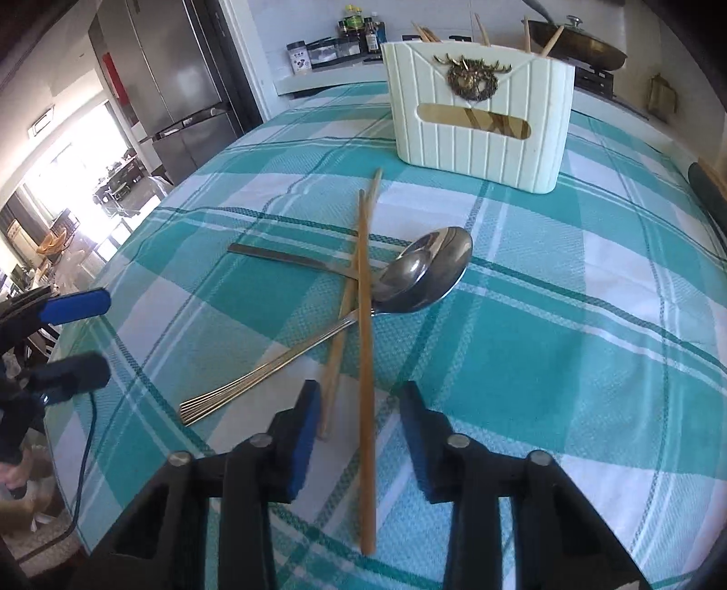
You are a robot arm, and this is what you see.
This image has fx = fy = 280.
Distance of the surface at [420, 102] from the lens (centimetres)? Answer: Around 17.8 cm.
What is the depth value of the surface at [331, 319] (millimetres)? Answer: 160 mm.
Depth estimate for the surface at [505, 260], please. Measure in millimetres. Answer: Roughly 160 mm.
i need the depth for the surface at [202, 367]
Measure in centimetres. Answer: 15.8 cm or so.
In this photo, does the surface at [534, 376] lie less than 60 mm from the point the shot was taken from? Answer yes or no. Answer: No
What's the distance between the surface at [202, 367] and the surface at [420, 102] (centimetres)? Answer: Roughly 25.9 cm in a straight line.
